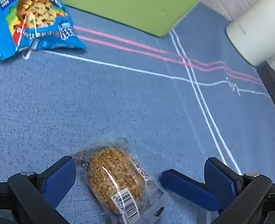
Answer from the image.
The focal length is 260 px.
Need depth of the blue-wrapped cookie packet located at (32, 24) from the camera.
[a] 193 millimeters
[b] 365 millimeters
[a]
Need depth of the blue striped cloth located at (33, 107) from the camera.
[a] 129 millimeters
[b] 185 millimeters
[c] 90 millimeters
[b]
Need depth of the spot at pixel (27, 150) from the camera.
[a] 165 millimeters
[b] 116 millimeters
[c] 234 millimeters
[a]
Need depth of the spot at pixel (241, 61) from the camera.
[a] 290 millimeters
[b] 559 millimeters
[b]
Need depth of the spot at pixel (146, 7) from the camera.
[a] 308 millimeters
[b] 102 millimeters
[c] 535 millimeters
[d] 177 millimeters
[a]
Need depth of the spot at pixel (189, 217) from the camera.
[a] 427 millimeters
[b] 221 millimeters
[b]
